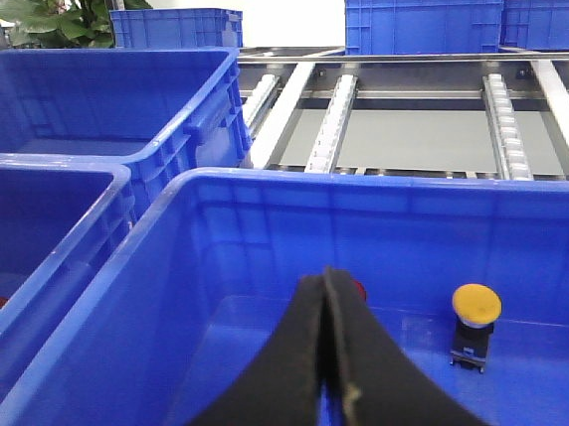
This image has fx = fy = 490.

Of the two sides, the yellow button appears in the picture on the right.
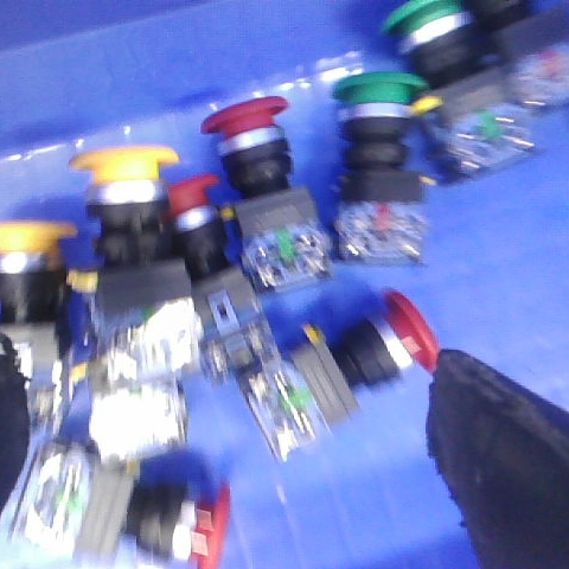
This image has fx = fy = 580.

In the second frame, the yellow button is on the left.
